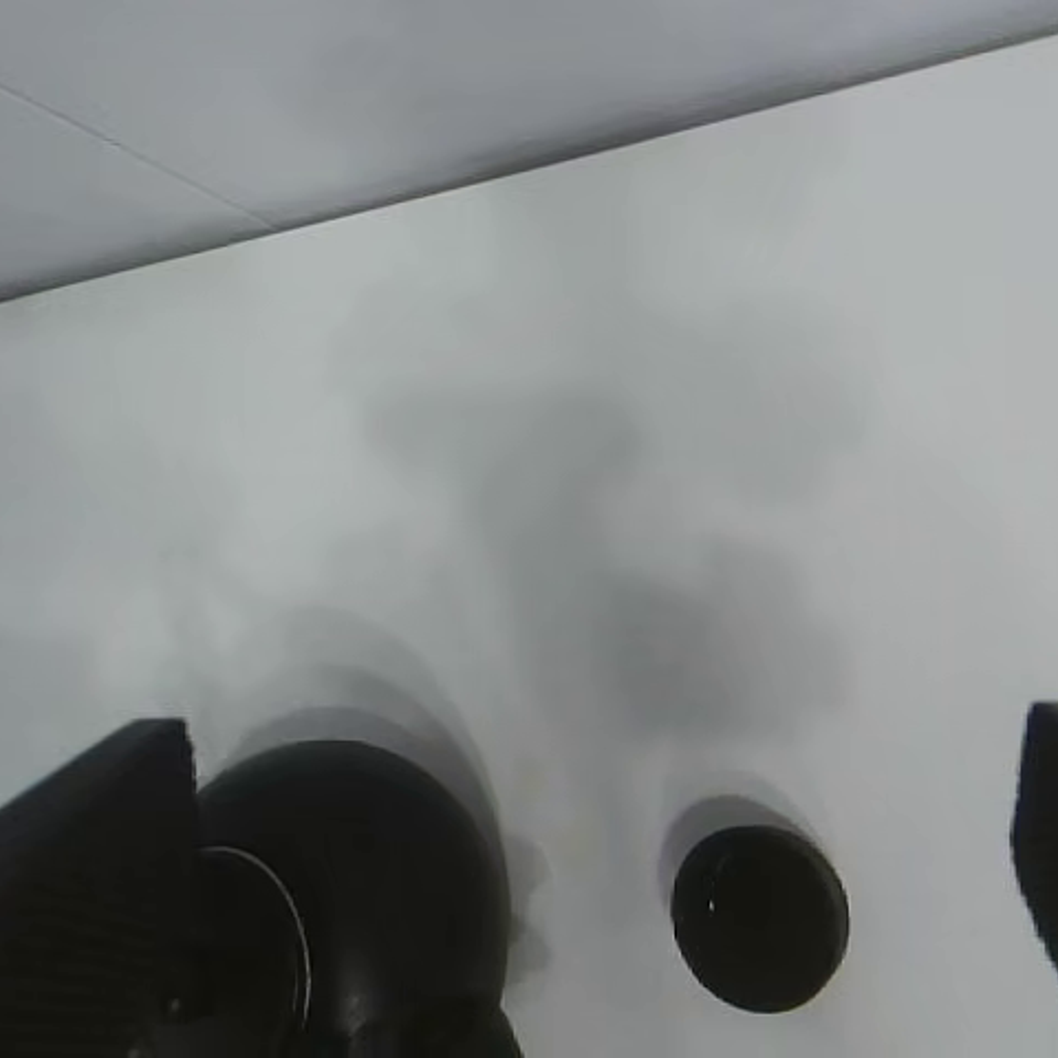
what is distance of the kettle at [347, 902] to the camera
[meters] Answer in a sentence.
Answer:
In camera coordinates, the kettle at [347, 902] has a depth of 0.318 meters.
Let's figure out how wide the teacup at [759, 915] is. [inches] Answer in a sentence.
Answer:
To grasp the teacup at [759, 915], the gripper must open about 2.1 inches.
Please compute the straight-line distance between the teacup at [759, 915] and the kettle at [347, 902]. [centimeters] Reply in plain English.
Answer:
Straight-line distance, the teacup at [759, 915] to the kettle at [347, 902]: 12.1 centimeters.
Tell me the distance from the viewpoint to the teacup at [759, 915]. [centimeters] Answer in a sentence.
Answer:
The teacup at [759, 915] sits 33.2 centimeters from the camera.
